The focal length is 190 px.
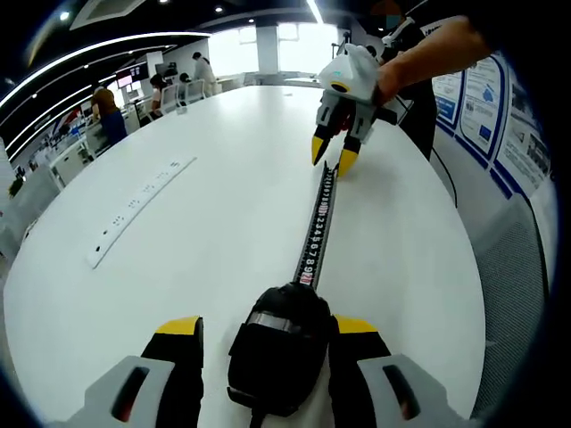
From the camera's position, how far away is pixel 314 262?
7.33 inches

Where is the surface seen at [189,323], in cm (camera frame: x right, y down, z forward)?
(-4.7, 5.5, 8.9)

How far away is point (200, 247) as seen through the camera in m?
0.211

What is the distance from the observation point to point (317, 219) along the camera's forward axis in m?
0.226

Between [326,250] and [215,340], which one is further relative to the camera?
[326,250]

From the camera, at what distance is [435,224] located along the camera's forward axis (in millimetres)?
231

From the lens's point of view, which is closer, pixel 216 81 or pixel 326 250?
pixel 326 250

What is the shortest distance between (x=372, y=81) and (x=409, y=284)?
0.848ft

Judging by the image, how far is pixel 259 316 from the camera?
8.0cm

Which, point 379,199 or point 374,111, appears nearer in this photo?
point 374,111

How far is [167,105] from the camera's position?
225.2 centimetres

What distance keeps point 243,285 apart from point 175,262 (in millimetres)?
87

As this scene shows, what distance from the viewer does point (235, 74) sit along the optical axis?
3.636m

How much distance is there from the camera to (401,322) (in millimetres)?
142

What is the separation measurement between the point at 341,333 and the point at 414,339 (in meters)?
0.133

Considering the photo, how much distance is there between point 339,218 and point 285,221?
0.073 m

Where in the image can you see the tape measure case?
(278, 358)

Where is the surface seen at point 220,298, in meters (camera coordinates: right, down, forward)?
(-0.052, 0.070, 0.170)
